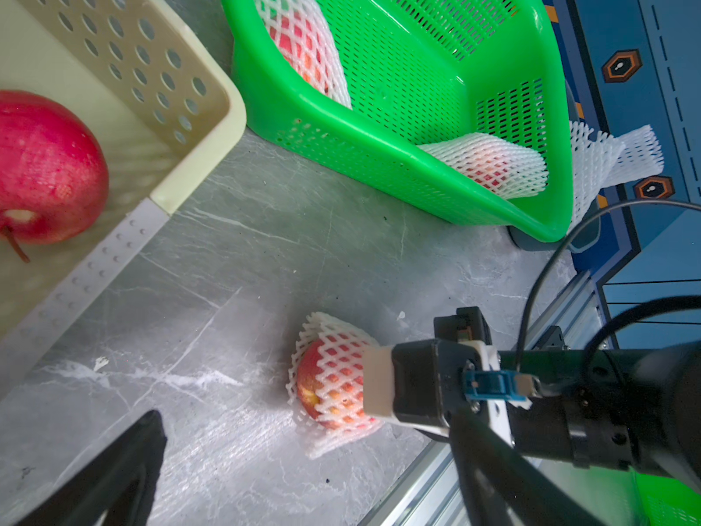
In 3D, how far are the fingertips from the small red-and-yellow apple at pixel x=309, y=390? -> 9.8 cm
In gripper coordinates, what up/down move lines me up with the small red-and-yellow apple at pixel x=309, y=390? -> down by 6.8 cm
